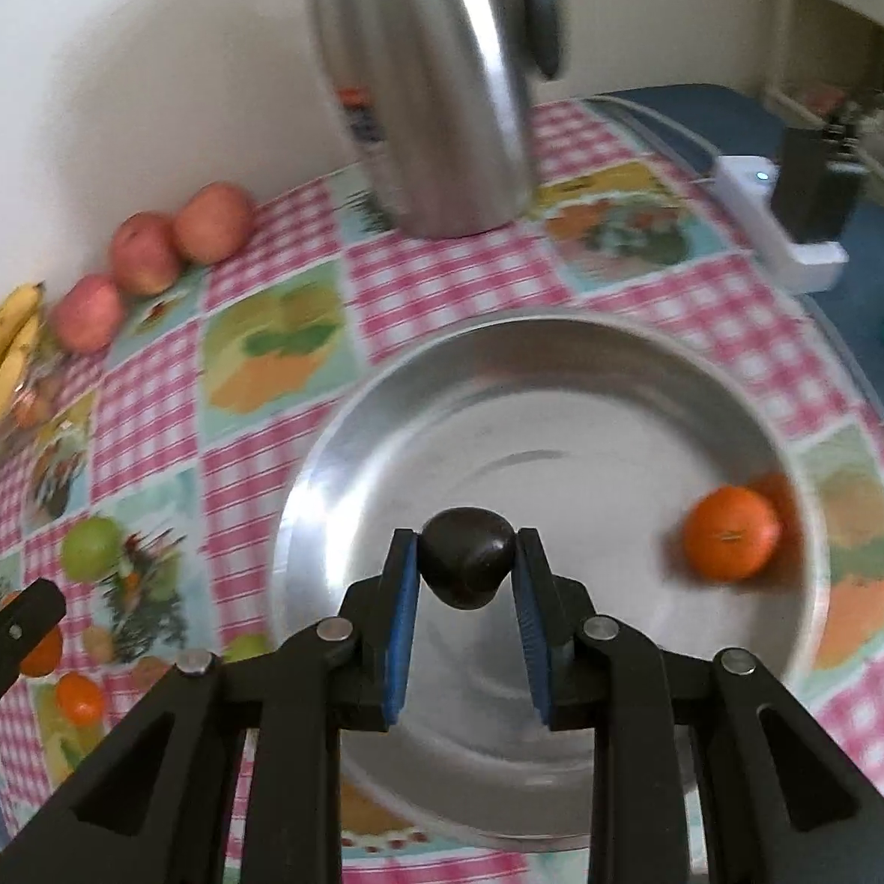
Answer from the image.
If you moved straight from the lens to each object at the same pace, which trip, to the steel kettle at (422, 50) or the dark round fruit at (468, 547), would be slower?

The steel kettle.

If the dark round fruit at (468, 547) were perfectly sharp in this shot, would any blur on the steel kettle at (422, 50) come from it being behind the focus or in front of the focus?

Behind the focus.

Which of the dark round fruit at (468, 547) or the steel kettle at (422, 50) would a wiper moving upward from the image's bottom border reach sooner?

The dark round fruit.

